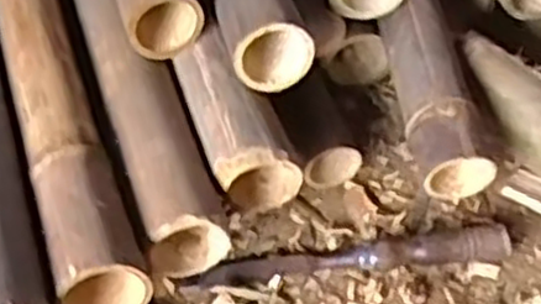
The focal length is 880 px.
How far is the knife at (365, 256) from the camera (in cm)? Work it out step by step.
Edges: (191, 279), (512, 250)
True span parallel to the image plane ~ 24.2 cm
Span in the image = sqrt((512 - 191)**2 + (279 - 250)**2) = 322 px
Depth = focal length * true span / span in the image = 880 * 24.2 / 322 = 66.1 cm
